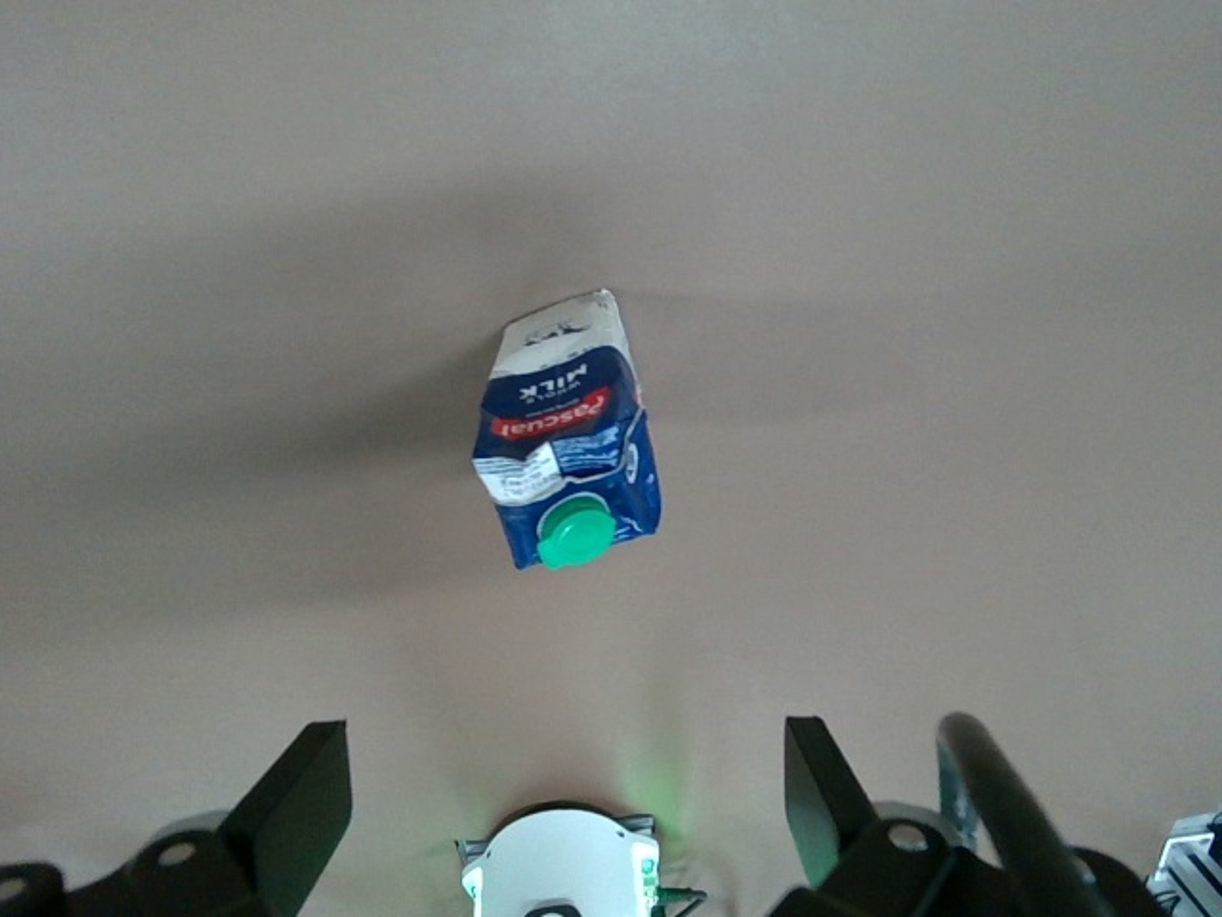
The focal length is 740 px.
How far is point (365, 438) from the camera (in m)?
0.51
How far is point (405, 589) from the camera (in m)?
0.56
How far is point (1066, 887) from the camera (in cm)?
9.1
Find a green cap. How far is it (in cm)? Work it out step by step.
Position in the image: (579, 526)
Endpoints: (539, 550), (610, 514)
Size in the image = √((610 - 539)² + (550 - 514)²) = 80 px
True size ≈ 3.4 cm
Distance from the camera = focal length · true size / size in the image = 740 · 3.4 / 80 = 31.4 cm
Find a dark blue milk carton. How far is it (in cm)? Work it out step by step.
Position in the image: (566, 469)
Endpoints: (474, 457), (644, 413)
Size in the image = √((644 - 474)² + (457 - 413)²) = 176 px
True size ≈ 7.7 cm
Distance from the camera = focal length · true size / size in the image = 740 · 7.7 / 176 = 32.4 cm
